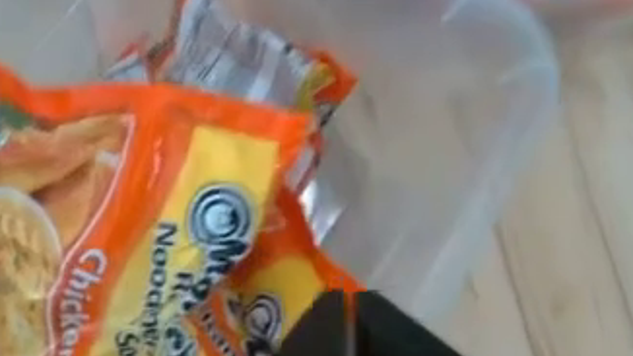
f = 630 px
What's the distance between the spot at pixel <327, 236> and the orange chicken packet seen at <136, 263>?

about 15.9 cm

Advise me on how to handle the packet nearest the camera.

Pinch it gently by a sealed edge so that the wrapper doesn't tear and the contents aren't crushed.

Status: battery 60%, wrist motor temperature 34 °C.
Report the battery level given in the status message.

60%

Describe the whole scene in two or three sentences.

Several shiny packets in orange, yellow and silver lie in a translucent plastic container. The container rests on a pale wooden surface, and the view is rather blurry. A dark shape, probably part of the gripper, shows at the bottom edge.

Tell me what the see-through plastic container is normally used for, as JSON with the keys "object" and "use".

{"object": "translucent plastic container", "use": "storing and carrying items"}

